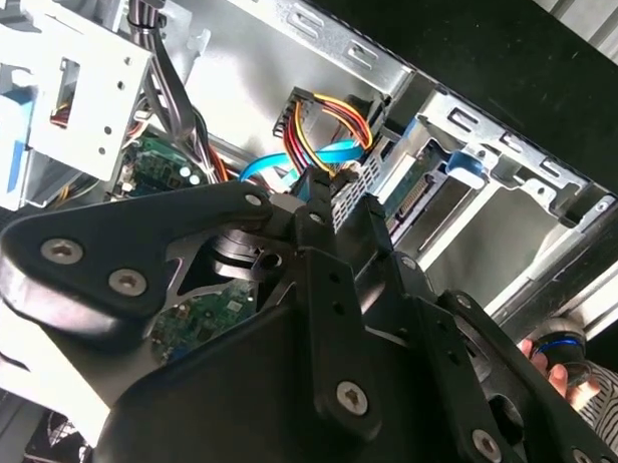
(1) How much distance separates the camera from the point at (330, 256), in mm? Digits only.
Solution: 98
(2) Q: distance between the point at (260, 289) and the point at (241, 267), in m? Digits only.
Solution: 0.008
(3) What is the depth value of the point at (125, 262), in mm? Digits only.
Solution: 73
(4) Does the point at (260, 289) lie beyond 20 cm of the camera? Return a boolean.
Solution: False
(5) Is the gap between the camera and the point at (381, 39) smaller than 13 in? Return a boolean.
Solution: True
